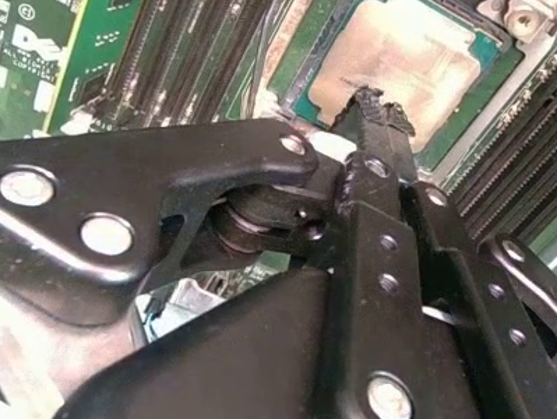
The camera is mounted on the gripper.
Q1. For the surface at (307, 365) and the surface at (279, 245), whose distance to the camera is larger?
A: the surface at (279, 245)
B: the surface at (307, 365)
A1. A

Q2. Find the depth of the surface at (272, 236).
A: 11.0 cm
B: 20.9 cm
A2. A

Q3. Tell me how far into the scene the surface at (520, 368) sits, measured from the camera.
A: 7.7 cm
B: 4.7 cm
C: 2.9 cm
D: 1.8 cm
A3. A

Q4. How far does the surface at (244, 84) lie from the point of view of this shot?
A: 30.2 cm
B: 11.0 cm
C: 6.6 cm
D: 18.2 cm
A4. D

